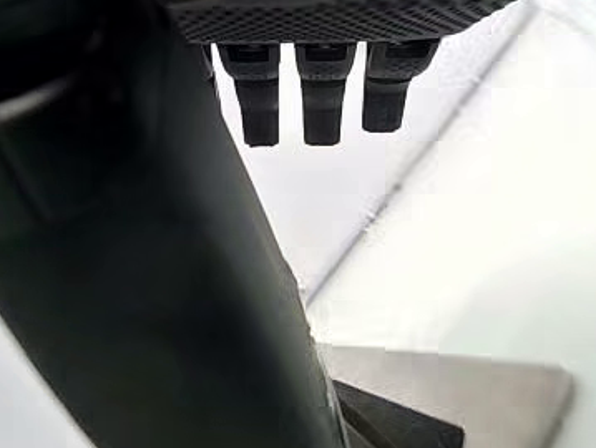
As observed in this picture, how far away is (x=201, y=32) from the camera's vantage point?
7.4 centimetres

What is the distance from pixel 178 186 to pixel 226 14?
0.030 meters

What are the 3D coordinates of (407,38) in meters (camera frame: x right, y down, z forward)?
(0.018, -0.031, 0.082)

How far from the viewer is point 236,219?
0.061 m

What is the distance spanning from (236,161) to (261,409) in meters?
0.034

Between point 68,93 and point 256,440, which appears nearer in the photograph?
point 68,93

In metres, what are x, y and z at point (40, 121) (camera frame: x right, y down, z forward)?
(-0.024, -0.009, 0.045)

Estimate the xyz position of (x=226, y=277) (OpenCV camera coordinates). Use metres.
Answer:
(-0.009, 0.006, 0.060)

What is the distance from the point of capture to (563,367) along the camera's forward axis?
15.4 cm

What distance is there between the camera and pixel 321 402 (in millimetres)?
80

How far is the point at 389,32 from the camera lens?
0.251 ft

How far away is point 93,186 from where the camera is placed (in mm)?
49

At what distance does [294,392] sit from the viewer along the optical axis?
73 mm

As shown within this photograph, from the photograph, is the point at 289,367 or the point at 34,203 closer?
the point at 34,203

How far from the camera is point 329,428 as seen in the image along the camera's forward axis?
0.083m

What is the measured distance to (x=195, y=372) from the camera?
6.3 centimetres

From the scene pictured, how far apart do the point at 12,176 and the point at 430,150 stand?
61.9 cm

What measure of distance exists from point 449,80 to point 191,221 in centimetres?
69.4

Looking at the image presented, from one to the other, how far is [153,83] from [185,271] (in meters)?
0.021
